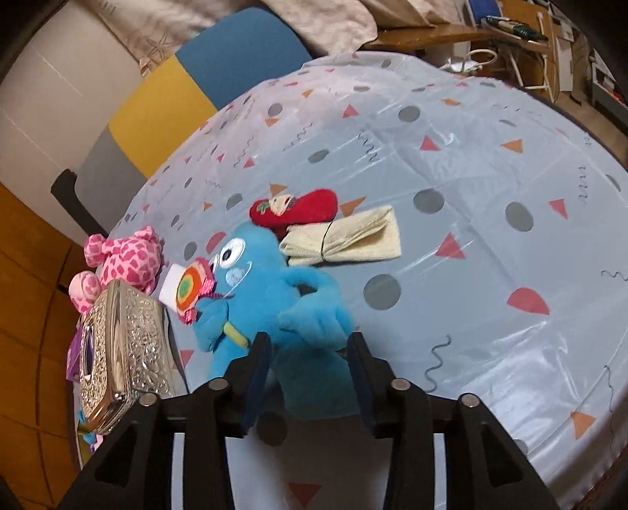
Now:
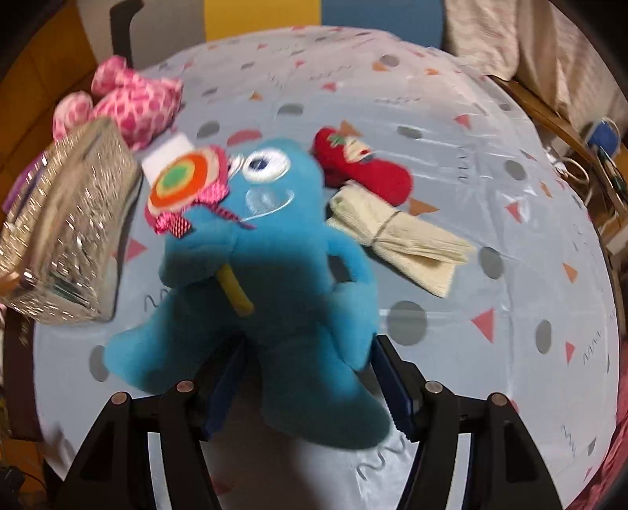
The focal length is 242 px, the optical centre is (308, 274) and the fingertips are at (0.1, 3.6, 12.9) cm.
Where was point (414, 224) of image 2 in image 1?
[342, 223]
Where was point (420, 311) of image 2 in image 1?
[388, 277]
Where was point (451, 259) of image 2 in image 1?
[378, 226]
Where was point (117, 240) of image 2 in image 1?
[170, 355]
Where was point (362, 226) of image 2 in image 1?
[308, 251]
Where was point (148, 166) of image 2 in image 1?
[164, 296]
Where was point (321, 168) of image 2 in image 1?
[271, 230]
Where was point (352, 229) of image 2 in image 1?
[305, 257]
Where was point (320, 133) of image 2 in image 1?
[252, 208]
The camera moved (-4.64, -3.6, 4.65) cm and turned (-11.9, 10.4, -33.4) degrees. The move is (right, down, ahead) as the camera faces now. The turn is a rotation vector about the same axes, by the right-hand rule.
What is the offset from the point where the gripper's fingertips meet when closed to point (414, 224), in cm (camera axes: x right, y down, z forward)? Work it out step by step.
Same point in image 1: (342, 223)
Lens distortion: too large to triangulate
Depth ≈ 15.3 cm
Right of the camera ≈ 7.3 cm
Down from the camera ≈ -3.4 cm
Offset = (right, down, depth) - fingertips = (7.3, -3.4, 15.3) - (0.1, 3.6, 12.9) = (7.2, -7.0, 2.4) cm
Between the fingers? no
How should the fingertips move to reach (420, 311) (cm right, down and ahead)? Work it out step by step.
Same point in image 1: (388, 277)
Lens distortion: too large to triangulate
Depth ≈ 15.2 cm
Right of the camera ≈ 7.7 cm
Down from the camera ≈ 2.5 cm
Offset = (right, down, depth) - fingertips = (7.7, 2.5, 15.2) - (0.1, 3.6, 12.9) = (7.6, -1.1, 2.3) cm
Between the fingers? no
